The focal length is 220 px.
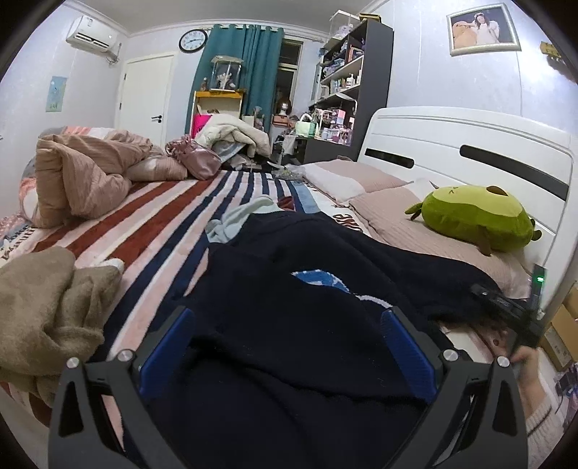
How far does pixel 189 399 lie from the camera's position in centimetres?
17.1

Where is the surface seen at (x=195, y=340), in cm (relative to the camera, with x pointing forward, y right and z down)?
(21.8, -10.5, 11.0)

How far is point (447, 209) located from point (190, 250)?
0.656 m

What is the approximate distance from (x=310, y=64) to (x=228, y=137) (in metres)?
2.019

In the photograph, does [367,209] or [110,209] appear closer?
[110,209]

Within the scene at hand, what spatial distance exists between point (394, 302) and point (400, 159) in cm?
107.1

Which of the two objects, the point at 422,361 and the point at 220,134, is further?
the point at 220,134

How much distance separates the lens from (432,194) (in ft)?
1.810

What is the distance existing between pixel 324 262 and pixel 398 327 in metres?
0.252

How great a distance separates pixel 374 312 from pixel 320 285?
0.095m

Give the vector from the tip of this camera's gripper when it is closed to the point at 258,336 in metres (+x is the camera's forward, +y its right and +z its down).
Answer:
(0.121, -0.036, 0.080)

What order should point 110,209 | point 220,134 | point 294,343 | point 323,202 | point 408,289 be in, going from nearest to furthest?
point 294,343 < point 408,289 < point 110,209 < point 323,202 < point 220,134

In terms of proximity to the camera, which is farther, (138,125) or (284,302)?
(138,125)

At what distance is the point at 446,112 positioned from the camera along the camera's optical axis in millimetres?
724

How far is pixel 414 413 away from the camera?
17.1 cm

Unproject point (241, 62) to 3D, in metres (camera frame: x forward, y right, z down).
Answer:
(2.121, -0.604, -2.348)

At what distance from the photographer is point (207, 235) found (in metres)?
0.522

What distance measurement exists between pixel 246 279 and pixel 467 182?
90.6 cm

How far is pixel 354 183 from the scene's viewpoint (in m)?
0.996

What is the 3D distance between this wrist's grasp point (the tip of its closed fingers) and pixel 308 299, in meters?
0.174

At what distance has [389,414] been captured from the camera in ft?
0.582

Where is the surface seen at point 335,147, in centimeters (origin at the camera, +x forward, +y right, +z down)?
(151.2, 35.3, -70.9)

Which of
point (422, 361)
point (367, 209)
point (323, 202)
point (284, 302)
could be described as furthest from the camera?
point (323, 202)

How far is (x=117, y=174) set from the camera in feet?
2.006

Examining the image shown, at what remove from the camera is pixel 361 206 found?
813 millimetres

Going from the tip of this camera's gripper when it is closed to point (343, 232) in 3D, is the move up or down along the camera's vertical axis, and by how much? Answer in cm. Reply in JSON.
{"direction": "up", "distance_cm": 5.4}

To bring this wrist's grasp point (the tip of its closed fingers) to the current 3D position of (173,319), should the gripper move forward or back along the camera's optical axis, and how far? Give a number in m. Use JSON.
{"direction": "back", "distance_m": 0.037}
